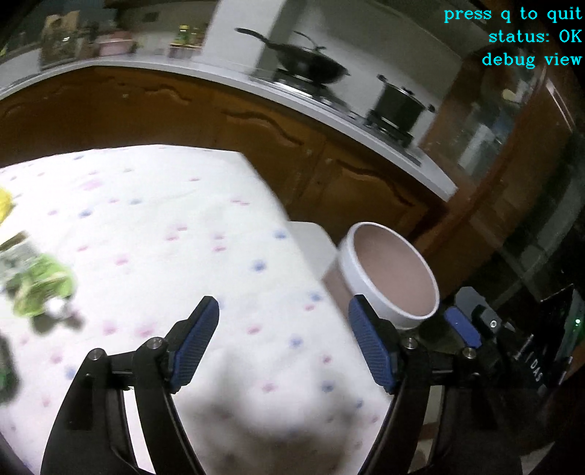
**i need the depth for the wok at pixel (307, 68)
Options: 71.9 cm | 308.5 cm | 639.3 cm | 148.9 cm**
71.9 cm

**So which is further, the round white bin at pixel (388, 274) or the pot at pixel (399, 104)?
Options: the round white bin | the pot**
the pot

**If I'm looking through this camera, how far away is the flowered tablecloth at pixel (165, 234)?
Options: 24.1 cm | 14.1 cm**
24.1 cm

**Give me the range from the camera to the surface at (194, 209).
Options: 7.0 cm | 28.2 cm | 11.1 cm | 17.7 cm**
28.2 cm

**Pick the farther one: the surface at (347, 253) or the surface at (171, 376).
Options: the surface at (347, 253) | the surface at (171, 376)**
the surface at (347, 253)

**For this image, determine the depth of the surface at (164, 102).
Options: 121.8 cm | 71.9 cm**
71.9 cm

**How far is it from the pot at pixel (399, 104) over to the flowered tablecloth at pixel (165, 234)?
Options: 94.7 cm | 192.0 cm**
94.7 cm

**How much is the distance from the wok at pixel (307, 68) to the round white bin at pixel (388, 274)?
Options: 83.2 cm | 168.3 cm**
83.2 cm

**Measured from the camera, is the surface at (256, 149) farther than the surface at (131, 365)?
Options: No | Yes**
Yes

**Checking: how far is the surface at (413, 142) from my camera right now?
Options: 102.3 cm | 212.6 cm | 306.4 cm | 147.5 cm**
102.3 cm

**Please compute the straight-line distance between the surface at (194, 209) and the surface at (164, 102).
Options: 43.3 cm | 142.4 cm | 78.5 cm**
78.5 cm

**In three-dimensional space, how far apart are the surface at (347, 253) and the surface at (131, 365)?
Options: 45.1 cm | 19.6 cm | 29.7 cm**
29.7 cm

